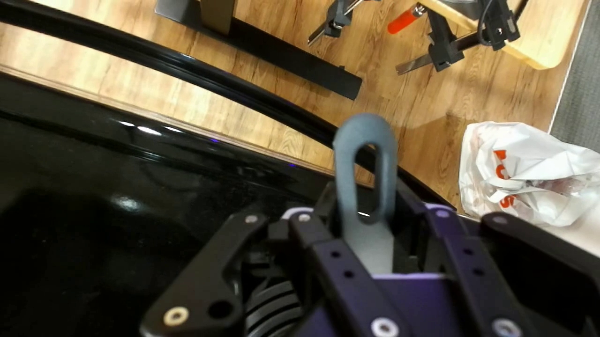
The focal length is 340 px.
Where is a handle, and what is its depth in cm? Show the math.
Pixel: (368, 248)
Opposite edges: (336, 194), (395, 194)
Span in pixels = 395 − 336 = 59 px
Real span ≈ 2.7 cm
Distance from the camera = focal length × real span / span in pixels = 340 × 2.7 / 59 = 15.6 cm
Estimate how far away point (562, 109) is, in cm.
152.4
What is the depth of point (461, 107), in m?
1.383
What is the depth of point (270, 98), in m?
0.335
